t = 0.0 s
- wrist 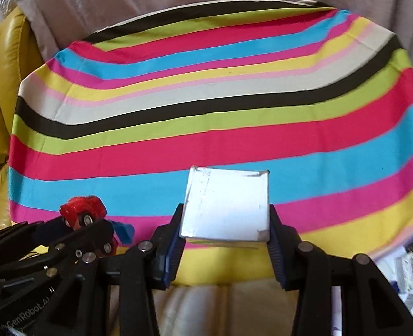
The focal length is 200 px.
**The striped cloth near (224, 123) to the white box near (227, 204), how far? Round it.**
Around 23 cm.

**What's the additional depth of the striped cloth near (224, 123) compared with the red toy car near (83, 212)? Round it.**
I'd say 18 cm.

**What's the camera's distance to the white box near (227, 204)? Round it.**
10 cm from the camera.

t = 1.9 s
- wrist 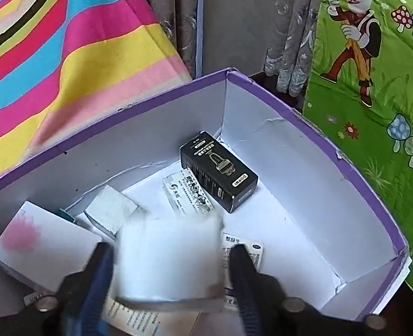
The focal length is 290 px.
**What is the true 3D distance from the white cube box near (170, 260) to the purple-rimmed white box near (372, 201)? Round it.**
Straight line: 19 cm.

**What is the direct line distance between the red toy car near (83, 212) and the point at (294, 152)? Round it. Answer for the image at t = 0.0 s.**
Looks like 26 cm.

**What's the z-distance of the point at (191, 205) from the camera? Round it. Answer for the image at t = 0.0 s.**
Somewhere near 10 cm.

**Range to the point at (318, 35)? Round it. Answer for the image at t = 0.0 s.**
Around 37 cm.

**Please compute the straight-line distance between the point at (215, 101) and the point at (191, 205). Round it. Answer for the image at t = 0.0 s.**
Looks like 28 cm.

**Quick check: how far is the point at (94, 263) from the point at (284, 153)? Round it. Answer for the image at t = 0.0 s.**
Roughly 25 cm in a straight line.

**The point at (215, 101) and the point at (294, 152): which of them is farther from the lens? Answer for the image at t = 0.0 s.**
My answer is the point at (215, 101).

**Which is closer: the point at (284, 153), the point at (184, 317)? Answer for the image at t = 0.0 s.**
The point at (184, 317), I think.

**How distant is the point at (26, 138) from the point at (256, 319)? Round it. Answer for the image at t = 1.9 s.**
That's roughly 24 cm.

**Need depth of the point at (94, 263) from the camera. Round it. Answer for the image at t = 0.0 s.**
Around 7 cm.

